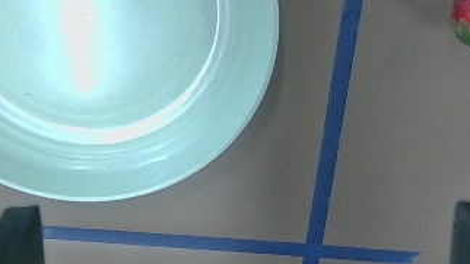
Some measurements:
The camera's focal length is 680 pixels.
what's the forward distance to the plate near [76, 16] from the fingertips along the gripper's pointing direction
19.4 centimetres
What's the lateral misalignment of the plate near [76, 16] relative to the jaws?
7.7 centimetres to the left
